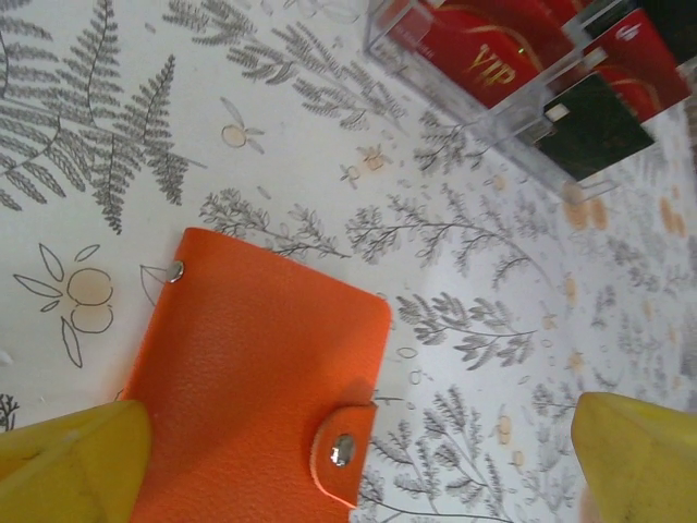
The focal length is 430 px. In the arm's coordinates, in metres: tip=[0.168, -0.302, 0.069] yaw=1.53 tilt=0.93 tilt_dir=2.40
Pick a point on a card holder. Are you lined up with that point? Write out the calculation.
Card holder: at (252, 372)
Going straight down, the gripper lands at: (272, 403)
Offset right in the image ≈ -0.006 m
Offset up in the image ≈ 0.009 m
Image right, in the arm's axes = (cos(yaw), sin(yaw)) = (cos(1.53), sin(1.53)) = (0.041, 0.999)
Image up, in the arm's axes = (-sin(yaw), cos(yaw)) = (-0.999, 0.041)
Move = offset right × image right + offset up × image up = -0.006 × (0.041, 0.999) + 0.009 × (-0.999, 0.041) = (-0.009, -0.006) m
Target = tip + move = (0.168, -0.302) + (-0.009, -0.006) = (0.159, -0.308) m
Distance to move = √((-0.009)² + (-0.006)²) = 0.011 m
Lined up (within 0.02 m)? 0.011 < 0.02, so yes
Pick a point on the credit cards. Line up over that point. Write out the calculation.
Credit cards: at (479, 49)
Going straight down, the gripper lands at: (272, 403)
Offset right in the image ≈ 0.102 m
Offset up in the image ≈ 0.159 m
Image right, in the arm's axes = (cos(yaw), sin(yaw)) = (cos(1.53), sin(1.53)) = (0.041, 0.999)
Image up, in the arm's axes = (-sin(yaw), cos(yaw)) = (-0.999, 0.041)
Move = offset right × image right + offset up × image up = 0.102 × (0.041, 0.999) + 0.159 × (-0.999, 0.041) = (-0.155, 0.108) m
Target = tip + move = (0.168, -0.302) + (-0.155, 0.108) = (0.013, -0.194) m
Distance to move = √((-0.155)² + 0.108²) = 0.189 m
Lined up before moving (within 0.02 m)? 0.189 ≥ 0.02, so no
